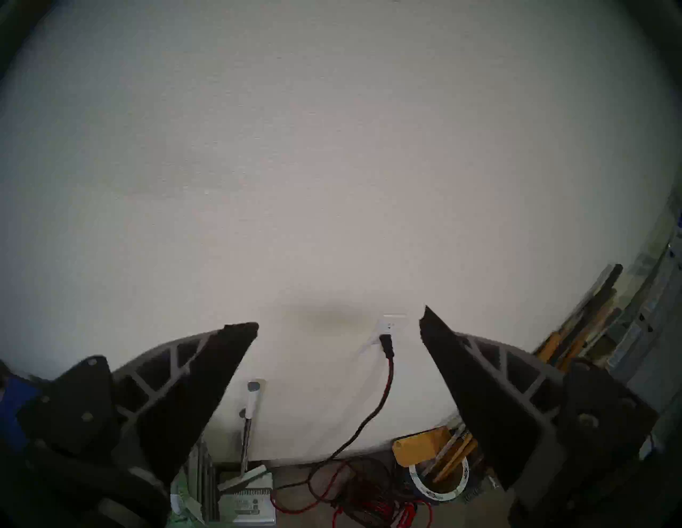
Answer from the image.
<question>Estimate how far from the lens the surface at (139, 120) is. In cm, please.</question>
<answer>~27.5 centimeters.</answer>
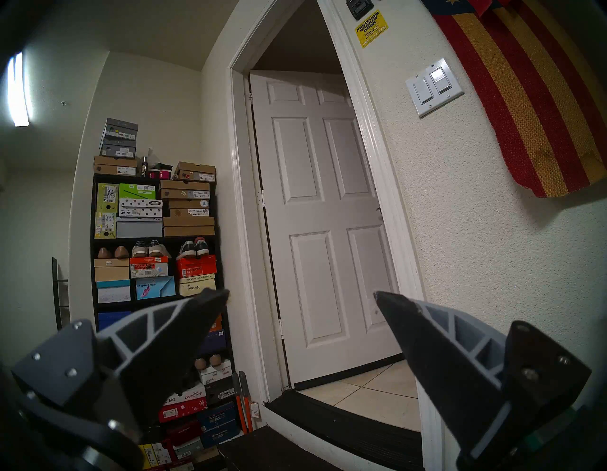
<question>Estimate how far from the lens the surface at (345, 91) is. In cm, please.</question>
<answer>~162.4 centimeters.</answer>
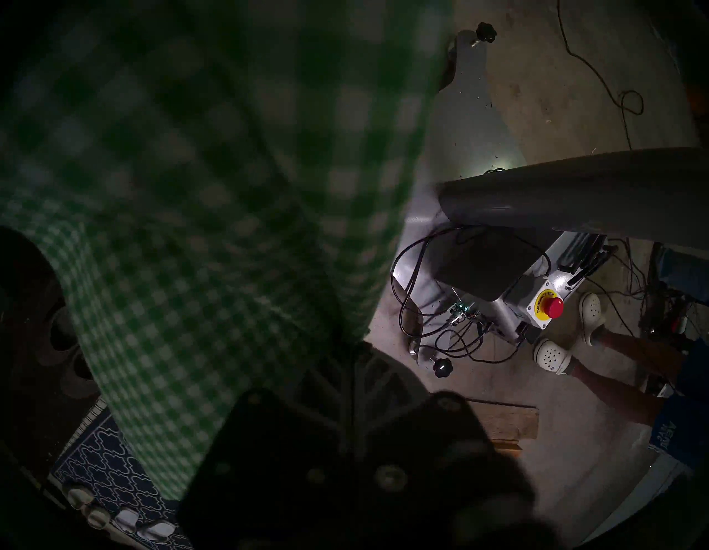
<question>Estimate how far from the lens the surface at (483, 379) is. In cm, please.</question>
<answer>~99.5 centimeters.</answer>
